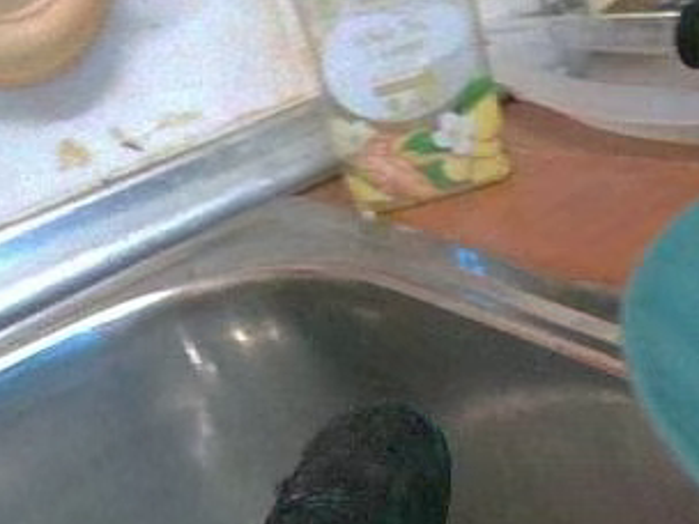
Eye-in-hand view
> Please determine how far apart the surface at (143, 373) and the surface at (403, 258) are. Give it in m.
0.121
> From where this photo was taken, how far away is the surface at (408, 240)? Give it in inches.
14.9
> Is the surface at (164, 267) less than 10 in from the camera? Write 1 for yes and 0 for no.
0
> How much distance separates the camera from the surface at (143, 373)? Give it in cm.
40.1
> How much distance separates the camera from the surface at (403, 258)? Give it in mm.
367
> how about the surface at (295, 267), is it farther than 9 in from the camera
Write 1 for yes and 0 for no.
1
